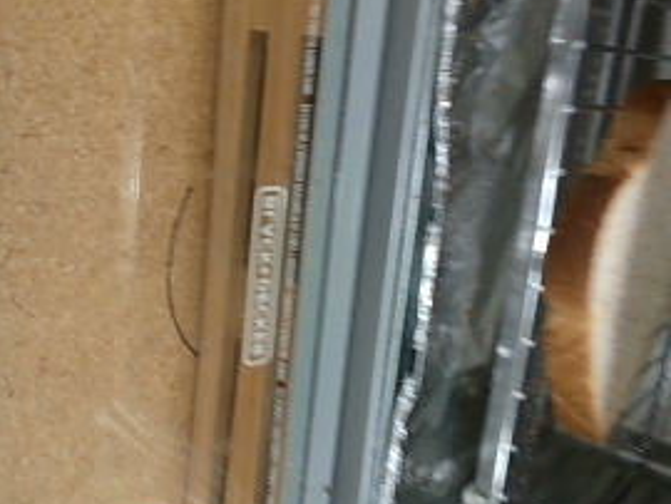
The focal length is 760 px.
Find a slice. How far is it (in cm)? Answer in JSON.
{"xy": [610, 261], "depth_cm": 23.2}
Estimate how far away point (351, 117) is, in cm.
24.9
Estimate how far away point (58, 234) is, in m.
0.26
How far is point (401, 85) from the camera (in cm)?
24.9
